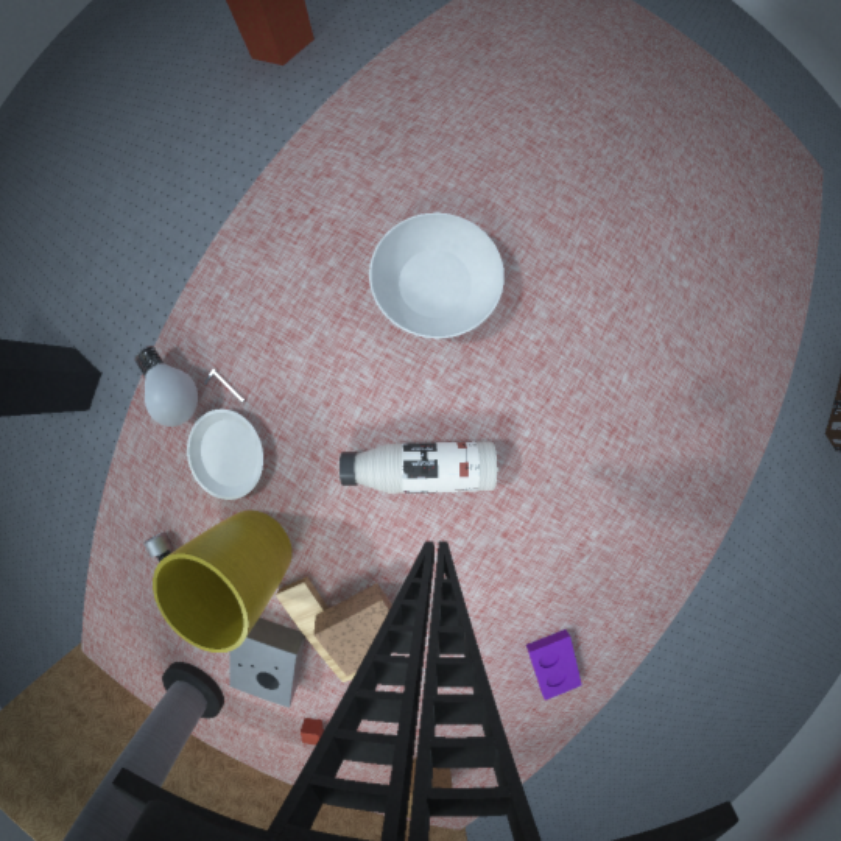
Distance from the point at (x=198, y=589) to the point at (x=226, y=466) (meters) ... 0.12
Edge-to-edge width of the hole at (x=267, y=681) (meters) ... 0.03
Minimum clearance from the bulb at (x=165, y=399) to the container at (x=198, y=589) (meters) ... 0.10
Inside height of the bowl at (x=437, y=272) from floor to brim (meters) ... 0.03
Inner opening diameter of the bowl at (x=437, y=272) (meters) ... 0.11
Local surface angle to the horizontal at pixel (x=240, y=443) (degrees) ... 0
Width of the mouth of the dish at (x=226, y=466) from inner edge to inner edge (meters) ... 0.08
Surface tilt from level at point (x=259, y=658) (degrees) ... 0
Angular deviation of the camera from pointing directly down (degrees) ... 4
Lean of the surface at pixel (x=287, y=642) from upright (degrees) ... 1
